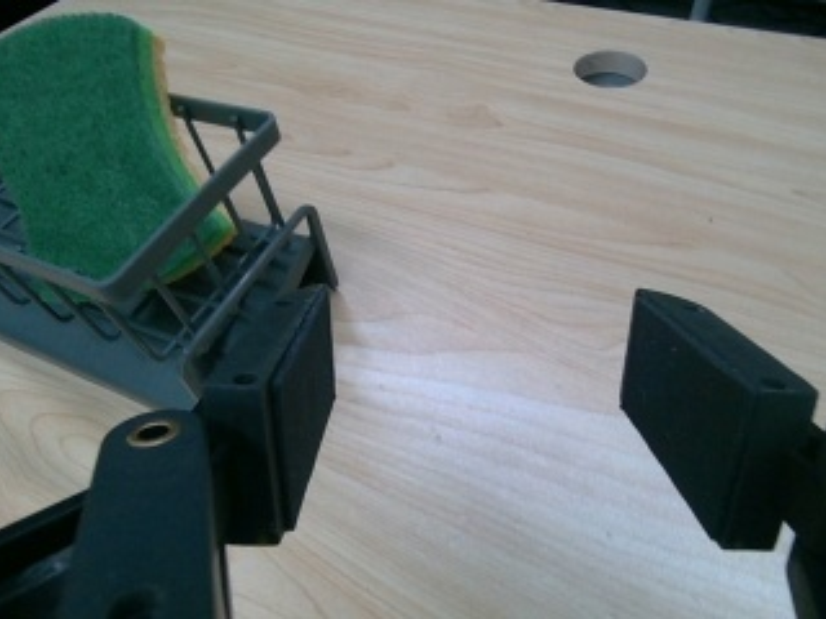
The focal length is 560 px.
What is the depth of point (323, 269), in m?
0.274
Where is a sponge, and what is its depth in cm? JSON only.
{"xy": [58, 94], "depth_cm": 20.0}
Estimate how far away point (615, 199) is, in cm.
31.3
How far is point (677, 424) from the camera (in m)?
0.087
